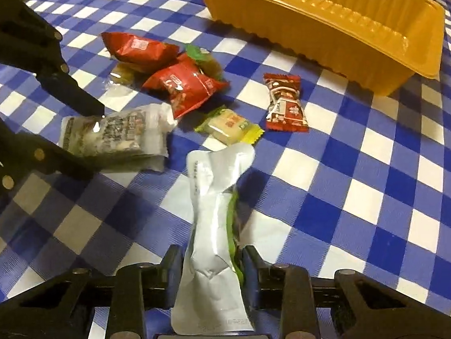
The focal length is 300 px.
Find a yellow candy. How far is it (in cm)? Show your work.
Pixel: (229, 128)
Edge pixels: (205, 117), (257, 141)
Size in pixels = sqrt((257 - 205)**2 + (141 - 117)**2) = 57 px
Physical size ~ 4.2 cm
Distance = focal length * physical size / size in pixels = 300 * 4.2 / 57 = 22.1 cm
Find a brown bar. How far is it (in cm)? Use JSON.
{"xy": [284, 104], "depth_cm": 22.0}
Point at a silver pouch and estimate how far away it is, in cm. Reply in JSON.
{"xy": [213, 216], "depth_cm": 14.4}
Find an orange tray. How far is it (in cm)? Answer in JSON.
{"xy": [425, 63], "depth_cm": 17.6}
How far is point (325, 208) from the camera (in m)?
0.19
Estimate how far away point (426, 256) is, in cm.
16.5
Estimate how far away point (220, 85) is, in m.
0.22
